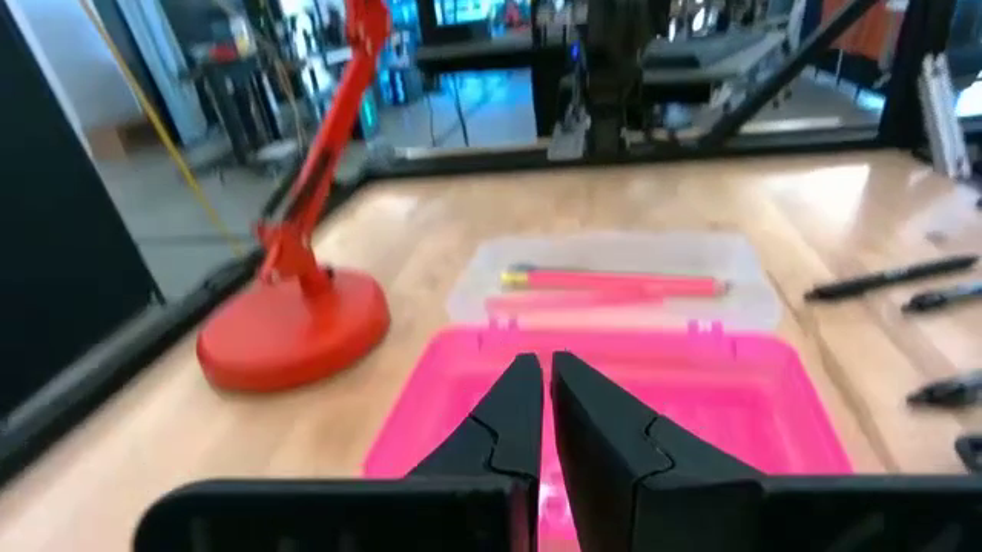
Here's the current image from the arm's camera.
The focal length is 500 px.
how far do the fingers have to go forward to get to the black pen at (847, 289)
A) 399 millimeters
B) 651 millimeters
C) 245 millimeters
C) 245 millimeters

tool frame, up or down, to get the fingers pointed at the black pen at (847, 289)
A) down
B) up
A) down

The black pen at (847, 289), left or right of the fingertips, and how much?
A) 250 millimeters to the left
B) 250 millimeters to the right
B) 250 millimeters to the right

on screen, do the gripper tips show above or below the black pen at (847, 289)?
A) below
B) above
A) below

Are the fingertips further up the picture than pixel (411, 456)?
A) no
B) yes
B) yes

